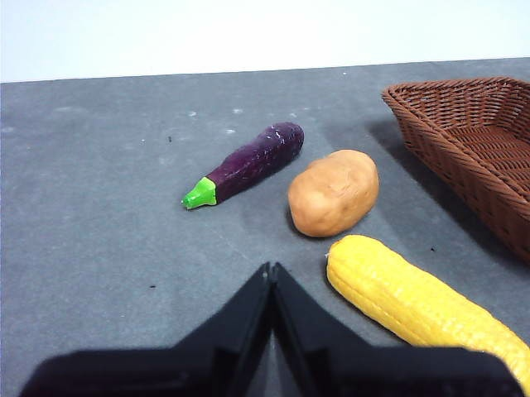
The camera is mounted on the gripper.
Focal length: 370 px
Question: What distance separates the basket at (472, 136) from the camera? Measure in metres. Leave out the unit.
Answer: 0.459

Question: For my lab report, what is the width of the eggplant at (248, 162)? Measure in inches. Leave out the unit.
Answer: 1.5

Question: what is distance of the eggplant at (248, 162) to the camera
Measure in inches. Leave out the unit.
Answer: 14.4

